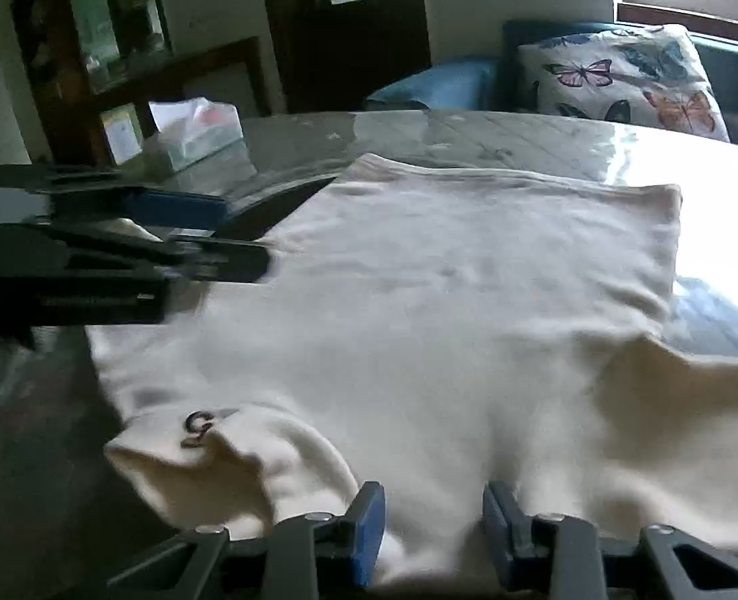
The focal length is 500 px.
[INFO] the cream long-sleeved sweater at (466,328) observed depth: 25.3 centimetres
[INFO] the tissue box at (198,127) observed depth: 64.2 centimetres
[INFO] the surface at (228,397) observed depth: 24.5 centimetres
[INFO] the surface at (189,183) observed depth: 59.2 centimetres
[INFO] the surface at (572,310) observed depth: 24.5 centimetres
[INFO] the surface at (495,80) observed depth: 168.4 centimetres
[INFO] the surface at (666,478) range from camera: 15.6 centimetres
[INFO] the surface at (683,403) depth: 17.5 centimetres
